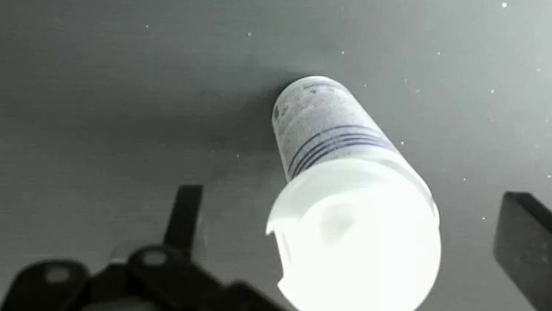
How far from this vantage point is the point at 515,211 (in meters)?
0.155

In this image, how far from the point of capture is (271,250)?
432mm

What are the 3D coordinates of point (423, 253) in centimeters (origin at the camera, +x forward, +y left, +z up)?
(21.5, -5.7, -3.8)

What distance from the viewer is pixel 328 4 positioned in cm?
36.7

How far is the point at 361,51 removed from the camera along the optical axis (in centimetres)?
38.1

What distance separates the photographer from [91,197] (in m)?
0.405

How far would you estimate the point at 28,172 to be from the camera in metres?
0.394

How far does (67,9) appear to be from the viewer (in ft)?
1.164

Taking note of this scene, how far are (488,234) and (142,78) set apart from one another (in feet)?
0.970

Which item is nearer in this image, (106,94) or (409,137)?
(106,94)

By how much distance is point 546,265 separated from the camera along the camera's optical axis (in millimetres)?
137

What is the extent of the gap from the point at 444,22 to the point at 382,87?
0.060 m

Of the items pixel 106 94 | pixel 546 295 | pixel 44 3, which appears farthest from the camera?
pixel 106 94

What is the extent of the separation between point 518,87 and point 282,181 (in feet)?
0.600

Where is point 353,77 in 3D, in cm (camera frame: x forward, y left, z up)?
(38.8, -5.4, 5.5)

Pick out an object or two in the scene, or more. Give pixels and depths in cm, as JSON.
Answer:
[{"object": "lid", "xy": [360, 248], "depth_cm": 21.3}]

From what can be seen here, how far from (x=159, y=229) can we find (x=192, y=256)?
30.4cm

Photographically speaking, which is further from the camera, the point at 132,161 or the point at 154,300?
the point at 132,161
